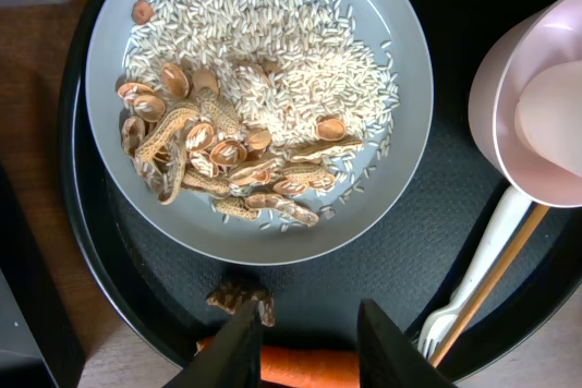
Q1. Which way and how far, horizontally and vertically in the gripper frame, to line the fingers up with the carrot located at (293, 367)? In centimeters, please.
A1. Left 1.3 centimeters and down 15.2 centimeters.

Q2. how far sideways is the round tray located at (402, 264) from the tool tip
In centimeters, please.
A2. Right 6.7 centimeters.

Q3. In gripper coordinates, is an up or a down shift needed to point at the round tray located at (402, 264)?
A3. Down.

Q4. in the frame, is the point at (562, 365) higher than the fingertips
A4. No.

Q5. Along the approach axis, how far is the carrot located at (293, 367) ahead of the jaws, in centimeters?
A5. 10.1 centimeters.

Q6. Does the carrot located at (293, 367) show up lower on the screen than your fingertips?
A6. Yes.

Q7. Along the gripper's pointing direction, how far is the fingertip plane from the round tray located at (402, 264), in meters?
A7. 0.140 meters.

